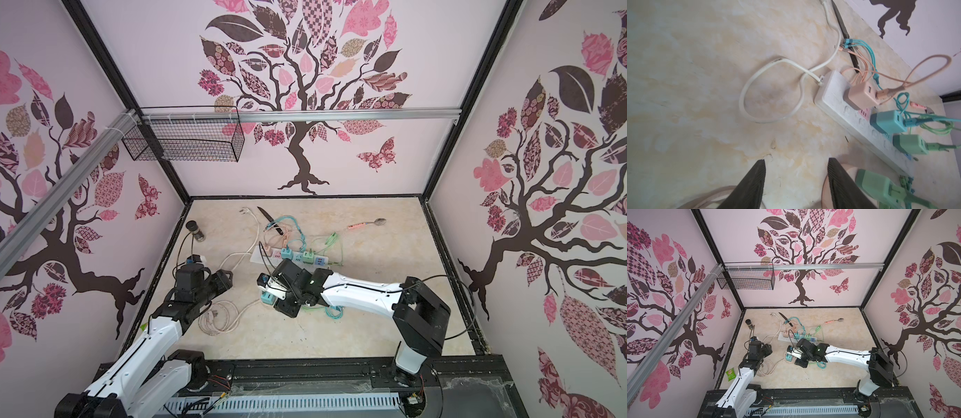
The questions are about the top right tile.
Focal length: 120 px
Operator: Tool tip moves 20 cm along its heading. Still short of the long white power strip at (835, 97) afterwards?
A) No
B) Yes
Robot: A) No
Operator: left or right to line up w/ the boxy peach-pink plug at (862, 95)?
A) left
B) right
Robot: B) right
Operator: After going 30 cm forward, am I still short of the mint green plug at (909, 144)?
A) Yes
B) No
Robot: B) No
